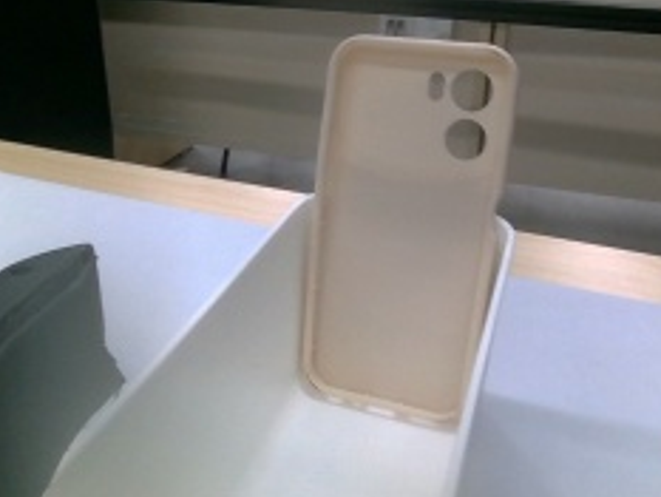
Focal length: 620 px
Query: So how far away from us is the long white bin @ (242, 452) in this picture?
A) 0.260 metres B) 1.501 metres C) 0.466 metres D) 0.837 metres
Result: A
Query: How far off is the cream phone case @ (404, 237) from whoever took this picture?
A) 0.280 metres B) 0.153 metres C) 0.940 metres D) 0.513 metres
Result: A
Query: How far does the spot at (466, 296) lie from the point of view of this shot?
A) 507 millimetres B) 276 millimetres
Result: B
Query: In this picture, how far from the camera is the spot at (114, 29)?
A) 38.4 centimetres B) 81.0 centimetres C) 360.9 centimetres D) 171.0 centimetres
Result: D
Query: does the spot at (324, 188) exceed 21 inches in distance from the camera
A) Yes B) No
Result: B
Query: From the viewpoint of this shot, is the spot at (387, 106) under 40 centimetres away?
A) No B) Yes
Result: B
